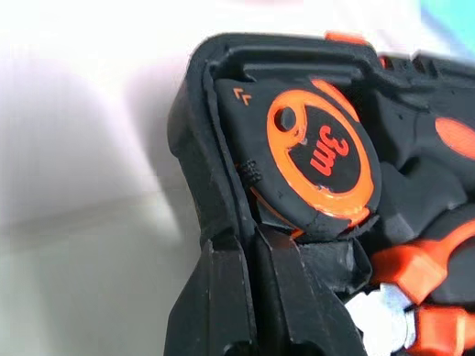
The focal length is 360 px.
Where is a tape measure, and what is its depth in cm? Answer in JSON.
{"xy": [302, 147], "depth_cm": 10.6}
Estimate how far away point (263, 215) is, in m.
0.096
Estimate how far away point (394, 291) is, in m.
0.110
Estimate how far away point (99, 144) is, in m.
0.136
